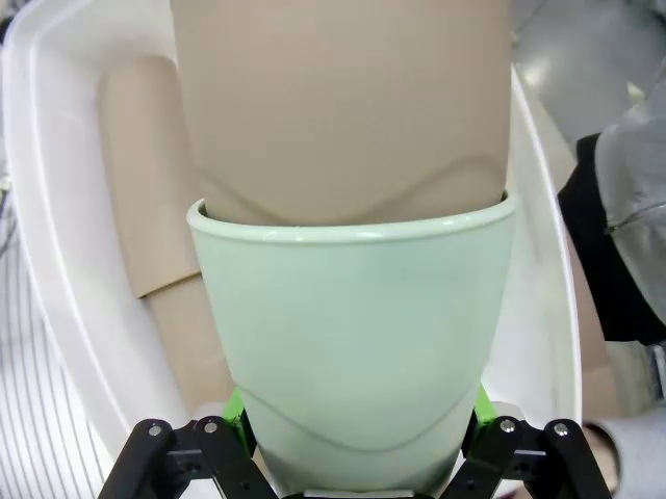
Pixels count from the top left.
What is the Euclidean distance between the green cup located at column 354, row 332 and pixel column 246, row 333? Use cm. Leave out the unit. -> 2
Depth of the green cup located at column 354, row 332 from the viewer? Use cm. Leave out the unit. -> 6
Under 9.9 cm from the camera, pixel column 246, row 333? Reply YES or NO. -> YES
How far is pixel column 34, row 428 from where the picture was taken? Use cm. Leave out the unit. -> 32
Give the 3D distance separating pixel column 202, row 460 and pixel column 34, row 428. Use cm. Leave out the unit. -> 44
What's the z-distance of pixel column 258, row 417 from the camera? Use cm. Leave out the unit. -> 9
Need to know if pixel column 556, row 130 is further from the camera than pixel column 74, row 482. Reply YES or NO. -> YES
